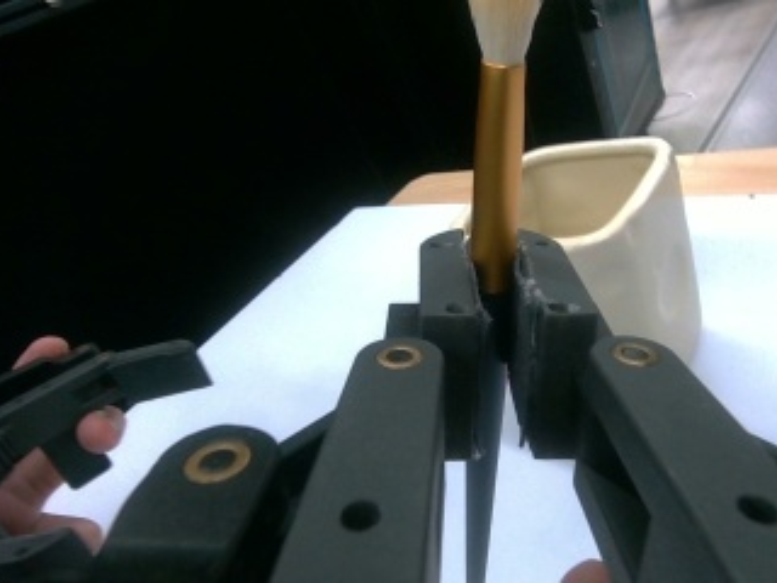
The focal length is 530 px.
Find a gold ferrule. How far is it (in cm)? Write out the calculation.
Location: (501, 91)
Edges: (488, 292), (505, 67)
Span in the image = √((505 − 488)² + (292 − 67)²) = 226 px
Real span ≈ 4.4 cm
Depth = focal length × real span ÷ span in the image = 530 × 4.4 ÷ 226 = 10.3 cm
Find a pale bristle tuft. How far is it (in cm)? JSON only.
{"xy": [508, 42], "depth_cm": 9.2}
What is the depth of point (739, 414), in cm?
23.1
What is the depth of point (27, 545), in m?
0.149
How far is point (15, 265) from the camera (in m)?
0.890
